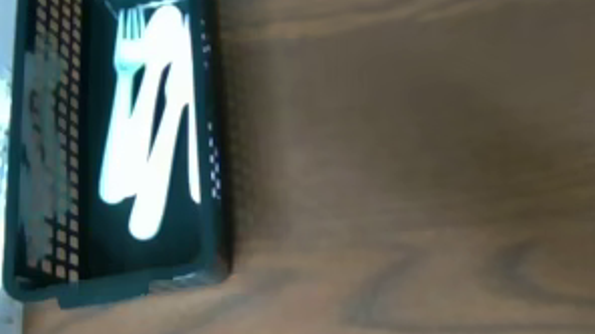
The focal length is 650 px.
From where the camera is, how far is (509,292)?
405 millimetres

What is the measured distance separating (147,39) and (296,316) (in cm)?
25.3

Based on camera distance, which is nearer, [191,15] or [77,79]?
[191,15]

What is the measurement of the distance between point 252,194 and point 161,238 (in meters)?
0.071

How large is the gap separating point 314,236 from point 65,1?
0.883ft

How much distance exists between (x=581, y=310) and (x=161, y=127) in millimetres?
317

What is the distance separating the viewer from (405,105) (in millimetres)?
469

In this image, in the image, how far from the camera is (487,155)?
1.452 feet

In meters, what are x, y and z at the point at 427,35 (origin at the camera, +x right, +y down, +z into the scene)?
(0.097, -0.097, 0.488)

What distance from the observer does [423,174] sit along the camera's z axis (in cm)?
44.6

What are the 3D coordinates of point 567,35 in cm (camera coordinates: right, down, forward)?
(19.4, -9.4, 46.7)

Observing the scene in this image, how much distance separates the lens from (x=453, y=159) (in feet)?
1.465

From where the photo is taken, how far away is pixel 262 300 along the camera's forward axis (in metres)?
0.432

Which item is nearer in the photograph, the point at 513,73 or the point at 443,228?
the point at 443,228

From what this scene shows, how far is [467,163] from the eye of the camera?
0.443m

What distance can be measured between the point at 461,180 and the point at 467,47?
0.342 ft

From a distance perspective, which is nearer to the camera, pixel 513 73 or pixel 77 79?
pixel 513 73

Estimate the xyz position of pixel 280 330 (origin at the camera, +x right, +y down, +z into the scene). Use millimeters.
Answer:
(-11, 107, 422)

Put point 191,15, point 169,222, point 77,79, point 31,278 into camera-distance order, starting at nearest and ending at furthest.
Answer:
point 31,278 → point 191,15 → point 169,222 → point 77,79

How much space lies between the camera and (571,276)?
0.402m

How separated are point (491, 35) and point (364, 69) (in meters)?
0.095

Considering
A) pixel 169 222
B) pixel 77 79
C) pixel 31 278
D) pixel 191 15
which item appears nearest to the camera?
pixel 31 278

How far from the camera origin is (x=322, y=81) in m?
0.489
